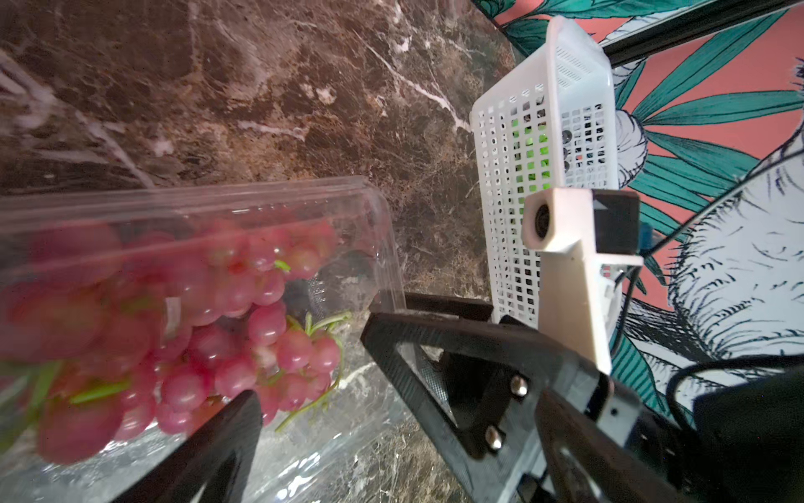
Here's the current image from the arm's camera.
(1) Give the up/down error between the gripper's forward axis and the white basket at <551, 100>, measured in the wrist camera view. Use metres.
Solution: 0.082 up
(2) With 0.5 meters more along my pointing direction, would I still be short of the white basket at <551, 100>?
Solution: nope
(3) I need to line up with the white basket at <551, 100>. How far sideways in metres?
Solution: 0.134 right
